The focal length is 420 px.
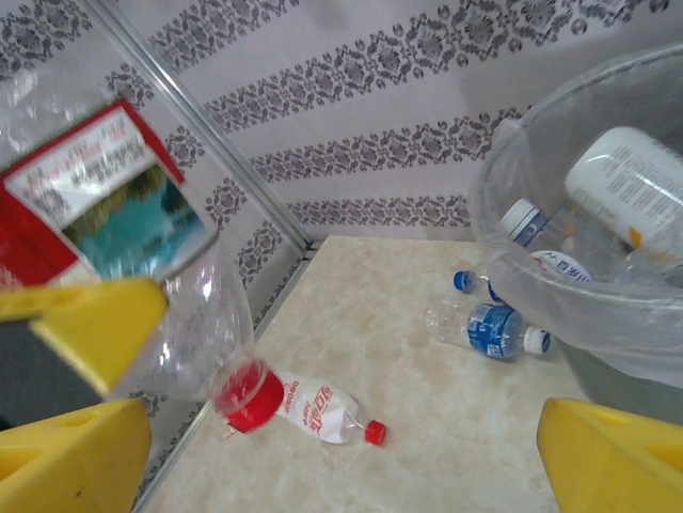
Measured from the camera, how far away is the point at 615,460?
2.78 inches

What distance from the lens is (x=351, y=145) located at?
68.3 centimetres

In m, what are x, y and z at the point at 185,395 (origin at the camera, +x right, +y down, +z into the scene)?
(-0.070, 0.060, 0.186)

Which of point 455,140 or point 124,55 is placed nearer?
point 455,140

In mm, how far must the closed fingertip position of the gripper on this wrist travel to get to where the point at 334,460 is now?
547

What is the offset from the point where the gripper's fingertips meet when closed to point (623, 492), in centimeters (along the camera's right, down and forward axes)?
(4.6, 0.3, -2.4)

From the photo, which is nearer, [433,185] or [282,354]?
[433,185]

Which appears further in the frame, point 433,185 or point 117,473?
point 433,185

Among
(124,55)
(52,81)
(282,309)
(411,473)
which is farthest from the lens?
(282,309)

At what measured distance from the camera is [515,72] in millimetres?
450

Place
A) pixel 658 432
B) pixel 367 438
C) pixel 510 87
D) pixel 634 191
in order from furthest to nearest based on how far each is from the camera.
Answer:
1. pixel 367 438
2. pixel 510 87
3. pixel 634 191
4. pixel 658 432

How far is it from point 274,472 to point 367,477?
0.527ft

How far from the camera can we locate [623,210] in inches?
11.95

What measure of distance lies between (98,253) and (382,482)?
1.599 ft

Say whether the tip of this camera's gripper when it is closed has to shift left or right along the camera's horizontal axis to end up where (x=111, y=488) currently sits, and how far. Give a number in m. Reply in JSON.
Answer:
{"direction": "left", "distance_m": 0.044}

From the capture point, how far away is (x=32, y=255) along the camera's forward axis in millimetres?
150

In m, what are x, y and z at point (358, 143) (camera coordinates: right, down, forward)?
(0.026, -0.187, 0.669)

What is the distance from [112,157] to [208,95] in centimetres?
68.5

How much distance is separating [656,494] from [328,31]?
57.4 centimetres

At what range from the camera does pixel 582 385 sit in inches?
18.64

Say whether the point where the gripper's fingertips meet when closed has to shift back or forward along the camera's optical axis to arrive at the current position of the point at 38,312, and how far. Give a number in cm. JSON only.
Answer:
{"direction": "forward", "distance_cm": 3.8}

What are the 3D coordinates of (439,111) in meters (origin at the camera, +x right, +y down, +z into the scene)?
(0.126, -0.193, 0.542)

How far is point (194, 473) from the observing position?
0.708 meters

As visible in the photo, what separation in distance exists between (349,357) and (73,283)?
569 millimetres

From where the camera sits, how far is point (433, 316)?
655 millimetres

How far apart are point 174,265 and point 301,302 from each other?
697mm

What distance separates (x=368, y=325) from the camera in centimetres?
71.8
